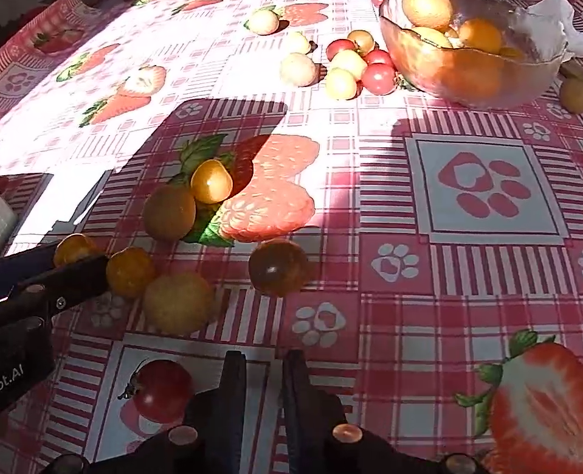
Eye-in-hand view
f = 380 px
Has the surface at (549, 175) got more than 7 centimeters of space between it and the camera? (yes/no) yes
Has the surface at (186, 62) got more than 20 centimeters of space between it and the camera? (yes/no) yes
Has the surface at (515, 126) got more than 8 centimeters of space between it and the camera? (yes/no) yes
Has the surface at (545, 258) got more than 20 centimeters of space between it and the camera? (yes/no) no
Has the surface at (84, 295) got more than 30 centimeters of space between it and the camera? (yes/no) no
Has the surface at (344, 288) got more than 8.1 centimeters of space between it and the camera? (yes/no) yes
